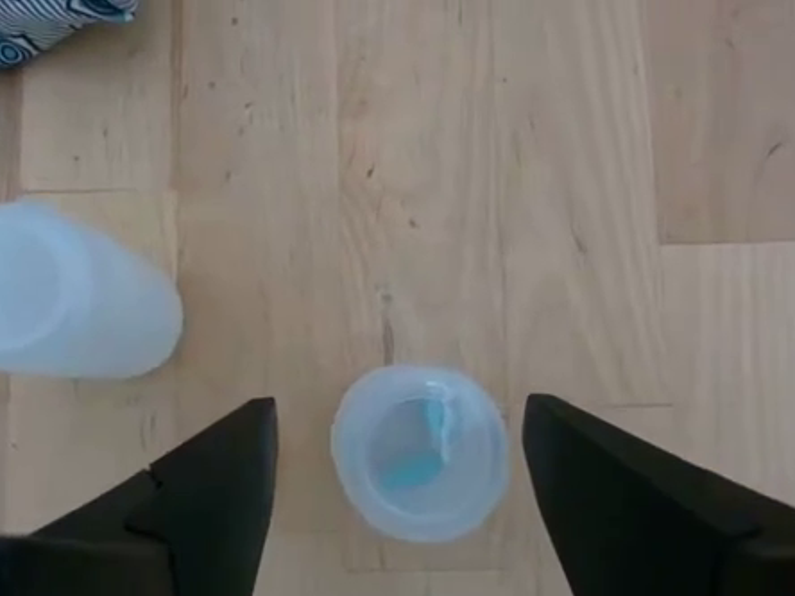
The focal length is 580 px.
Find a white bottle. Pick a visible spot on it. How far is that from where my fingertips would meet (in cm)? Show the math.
Where the fingertips would meet: pixel (399, 421), depth ≈ 10.9 cm
White bottle: pixel (56, 306), depth ≈ 10.4 cm
Forward = object depth - fingertip depth = 10.4 - 10.9 = -0.5 cm
Right of the fingertips ≈ -6.2 cm
Down from the fingertips ≈ -2.1 cm
Straight-line distance = √(forward² + right² + down²) = √((-0.5)² + (-6.2)² + (-2.1)²) = 6.6 cm
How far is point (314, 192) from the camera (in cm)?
16.6
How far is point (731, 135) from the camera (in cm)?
16.9
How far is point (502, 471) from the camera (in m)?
0.153
